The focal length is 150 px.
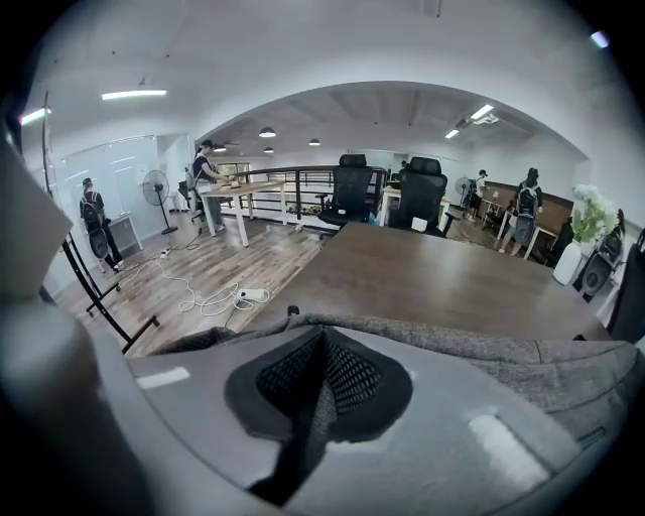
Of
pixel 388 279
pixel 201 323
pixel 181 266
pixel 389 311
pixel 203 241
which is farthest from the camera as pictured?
pixel 203 241

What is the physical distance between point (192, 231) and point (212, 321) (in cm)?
275.0

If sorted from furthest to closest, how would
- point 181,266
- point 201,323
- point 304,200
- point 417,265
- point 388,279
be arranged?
point 304,200 → point 181,266 → point 201,323 → point 417,265 → point 388,279

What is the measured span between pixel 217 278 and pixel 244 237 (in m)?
0.738

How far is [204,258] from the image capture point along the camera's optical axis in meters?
1.750

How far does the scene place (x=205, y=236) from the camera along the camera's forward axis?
241.4 cm

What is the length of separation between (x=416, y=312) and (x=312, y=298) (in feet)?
0.424

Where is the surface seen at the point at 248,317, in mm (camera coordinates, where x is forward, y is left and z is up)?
(1038, 560, -484)

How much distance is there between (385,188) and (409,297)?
1.810 meters

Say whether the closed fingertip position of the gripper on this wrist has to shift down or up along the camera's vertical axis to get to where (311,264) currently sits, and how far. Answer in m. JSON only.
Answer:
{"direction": "up", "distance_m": 0.035}

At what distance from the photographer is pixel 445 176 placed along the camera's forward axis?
118.7 cm

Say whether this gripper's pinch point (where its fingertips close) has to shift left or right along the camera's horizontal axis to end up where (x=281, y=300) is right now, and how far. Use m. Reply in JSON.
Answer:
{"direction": "left", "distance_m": 0.045}

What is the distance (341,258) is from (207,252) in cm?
235.1

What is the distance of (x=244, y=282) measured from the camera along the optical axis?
4.547 feet

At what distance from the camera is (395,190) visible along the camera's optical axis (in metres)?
1.583

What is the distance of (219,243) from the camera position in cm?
215.6

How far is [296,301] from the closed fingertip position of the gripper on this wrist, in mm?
81

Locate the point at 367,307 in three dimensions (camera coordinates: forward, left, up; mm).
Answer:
(172, -53, -64)

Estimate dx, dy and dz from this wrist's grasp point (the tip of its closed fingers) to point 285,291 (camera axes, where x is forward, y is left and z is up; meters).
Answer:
(0.092, 0.043, 0.002)

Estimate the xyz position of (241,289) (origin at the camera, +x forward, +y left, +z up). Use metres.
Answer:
(1.232, 0.714, -0.315)

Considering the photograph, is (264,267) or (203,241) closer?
(264,267)

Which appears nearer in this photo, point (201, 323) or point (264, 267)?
point (201, 323)

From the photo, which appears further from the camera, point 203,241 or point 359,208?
point 203,241

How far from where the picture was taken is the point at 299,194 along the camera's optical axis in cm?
254.9

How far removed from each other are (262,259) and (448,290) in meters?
1.816

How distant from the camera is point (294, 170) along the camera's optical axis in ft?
7.677

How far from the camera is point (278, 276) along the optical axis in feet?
4.884
